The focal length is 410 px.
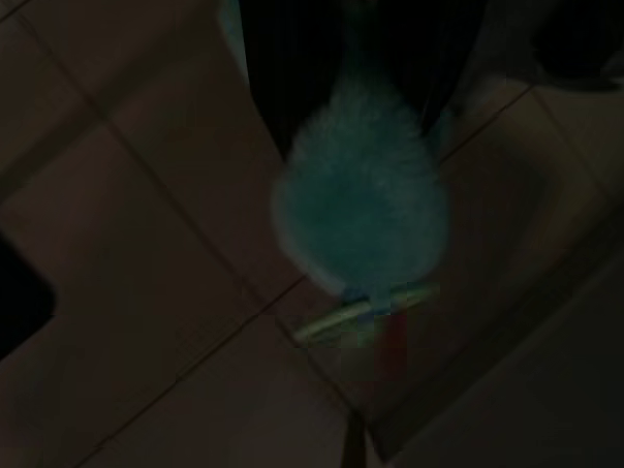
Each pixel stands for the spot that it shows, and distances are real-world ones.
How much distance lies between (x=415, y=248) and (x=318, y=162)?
0.026 meters

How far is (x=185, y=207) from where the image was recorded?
0.654 m

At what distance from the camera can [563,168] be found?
775 millimetres

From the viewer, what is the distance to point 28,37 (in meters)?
0.621

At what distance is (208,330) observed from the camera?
2.189ft

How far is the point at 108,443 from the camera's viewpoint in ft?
2.237

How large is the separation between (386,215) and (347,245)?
11 mm

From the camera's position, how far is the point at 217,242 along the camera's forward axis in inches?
25.98

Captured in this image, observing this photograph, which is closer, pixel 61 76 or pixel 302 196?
pixel 302 196

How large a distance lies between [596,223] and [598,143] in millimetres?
153

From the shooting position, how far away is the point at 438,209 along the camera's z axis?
0.078 metres

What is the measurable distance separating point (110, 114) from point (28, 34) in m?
0.168

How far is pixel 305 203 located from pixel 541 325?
0.709 m

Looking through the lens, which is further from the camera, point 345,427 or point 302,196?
point 345,427

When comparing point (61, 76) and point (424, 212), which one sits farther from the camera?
point (61, 76)

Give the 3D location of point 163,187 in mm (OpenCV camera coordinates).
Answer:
(-236, -74, 650)

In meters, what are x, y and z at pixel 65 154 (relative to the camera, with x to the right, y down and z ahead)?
(-0.384, -0.124, 0.630)

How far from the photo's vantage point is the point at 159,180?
64.8 cm

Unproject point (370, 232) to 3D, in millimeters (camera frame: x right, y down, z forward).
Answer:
(12, 0, 82)

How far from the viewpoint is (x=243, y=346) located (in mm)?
672

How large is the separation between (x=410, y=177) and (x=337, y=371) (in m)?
0.667
